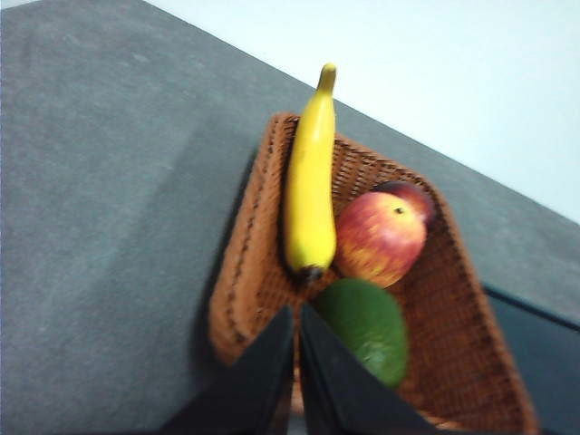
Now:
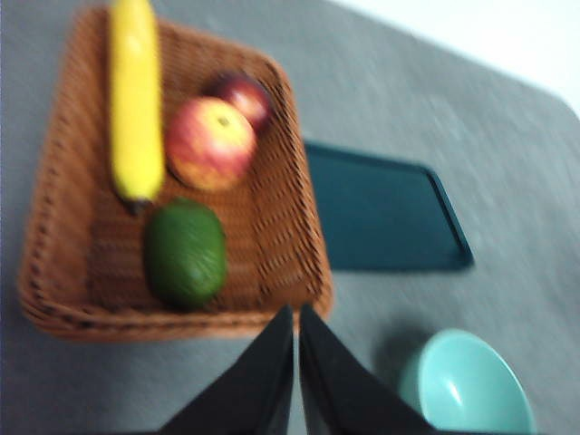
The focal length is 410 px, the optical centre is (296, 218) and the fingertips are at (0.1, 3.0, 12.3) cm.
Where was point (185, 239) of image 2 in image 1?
[368, 309]
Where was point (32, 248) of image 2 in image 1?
[230, 274]
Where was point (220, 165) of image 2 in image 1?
[393, 255]
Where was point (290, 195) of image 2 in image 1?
[462, 303]
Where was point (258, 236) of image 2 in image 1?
[422, 351]
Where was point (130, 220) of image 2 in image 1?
[292, 297]
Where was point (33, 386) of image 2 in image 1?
out of view
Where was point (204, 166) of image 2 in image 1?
[378, 253]
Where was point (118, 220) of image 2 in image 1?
[280, 294]
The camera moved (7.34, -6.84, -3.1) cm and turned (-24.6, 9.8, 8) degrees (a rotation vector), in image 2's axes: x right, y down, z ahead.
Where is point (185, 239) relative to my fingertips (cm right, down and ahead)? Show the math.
Same point in image 1: (368, 309)
Lens distortion: small
With the camera's turn undone = (368, 309) rotated by (24.6, -9.8, -8) degrees = (296, 124)
Shift in y = 124 - 239 = -115 px
Pixels from centre = 124 - 218 = -94 px
Depth = (focal length * move down - pixels from centre * move ahead) / shift = (410 * (-6.84) - (-94) * (-3.1)) / (-115) = (-2804.4 - 291.4) / (-115) = -3095.8 / (-115) = 26.9 cm
Right of the camera = (x - centre x) * depth / focal length = (185 - 296) * 26.9 / 410 = -7.3 cm
Down from the camera = (y - centre y) * depth / focal length = (239 - 218) * 26.9 / 410 = 1.4 cm
Offset = (right, down, depth) - fingertips = (-7.3, 1.4, 26.9) - (0.1, 3.0, 12.3) = (-7.4, -1.6, 14.6) cm
If I closed now, would that point be between the fingertips? no
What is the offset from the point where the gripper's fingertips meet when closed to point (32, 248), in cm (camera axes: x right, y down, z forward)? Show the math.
Same point in image 1: (230, 274)
Lens distortion: small
With the camera's turn undone = (230, 274) rotated by (24.6, -9.8, -8) degrees = (147, 108)
Shift in y = 108 - 248 = -140 px
Pixels from centre = 108 - 218 = -110 px
Depth = (focal length * move down - pixels from centre * move ahead) / shift = (410 * (-6.84) - (-110) * (-3.1)) / (-140) = (-2804.4 - 341) / (-140) = -3145.4 / (-140) = 22.5 cm
Right of the camera = (x - centre x) * depth / focal length = (32 - 296) * 22.5 / 410 = -14.5 cm
Down from the camera = (y - centre y) * depth / focal length = (248 - 218) * 22.5 / 410 = 1.6 cm
Offset = (right, down, depth) - fingertips = (-14.5, 1.6, 22.5) - (0.1, 3.0, 12.3) = (-14.6, -1.4, 10.2) cm
If I closed now, would that point be between the fingertips? no
